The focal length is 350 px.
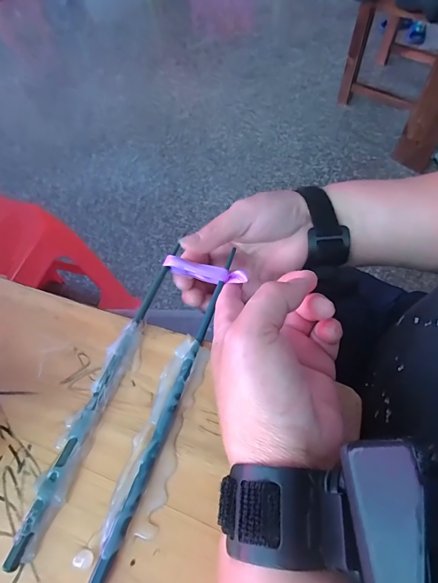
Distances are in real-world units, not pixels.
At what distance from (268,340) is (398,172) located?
140.3 centimetres

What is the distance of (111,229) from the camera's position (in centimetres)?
124.0

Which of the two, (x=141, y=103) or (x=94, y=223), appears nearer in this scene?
(x=94, y=223)

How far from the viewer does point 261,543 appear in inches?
5.31

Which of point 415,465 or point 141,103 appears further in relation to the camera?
point 141,103

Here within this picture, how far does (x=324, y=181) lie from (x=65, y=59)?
5.665 feet

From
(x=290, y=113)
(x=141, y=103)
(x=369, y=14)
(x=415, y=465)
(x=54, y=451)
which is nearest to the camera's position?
(x=415, y=465)

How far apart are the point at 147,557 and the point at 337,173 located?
1.340 metres

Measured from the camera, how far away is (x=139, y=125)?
1486 millimetres

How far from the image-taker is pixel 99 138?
58.05 inches

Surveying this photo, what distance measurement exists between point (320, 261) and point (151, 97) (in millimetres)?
1672

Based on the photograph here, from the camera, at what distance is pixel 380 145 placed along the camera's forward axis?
4.434 feet

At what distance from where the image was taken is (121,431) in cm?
22.0

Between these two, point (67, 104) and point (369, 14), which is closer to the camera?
point (369, 14)

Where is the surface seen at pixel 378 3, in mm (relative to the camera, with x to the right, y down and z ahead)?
(527, -953, 1149)

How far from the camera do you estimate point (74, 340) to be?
25.4 centimetres

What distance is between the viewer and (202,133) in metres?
1.459

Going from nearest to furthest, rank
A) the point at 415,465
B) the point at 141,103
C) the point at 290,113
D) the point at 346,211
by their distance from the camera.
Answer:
the point at 415,465, the point at 346,211, the point at 290,113, the point at 141,103

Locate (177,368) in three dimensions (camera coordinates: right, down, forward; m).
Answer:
(-0.028, 0.052, 0.236)

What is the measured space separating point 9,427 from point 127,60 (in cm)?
213.1

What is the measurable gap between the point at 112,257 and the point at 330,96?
1.164 m

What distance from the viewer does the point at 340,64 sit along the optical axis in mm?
1647

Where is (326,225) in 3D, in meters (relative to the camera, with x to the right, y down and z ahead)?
(0.087, -0.053, 0.282)
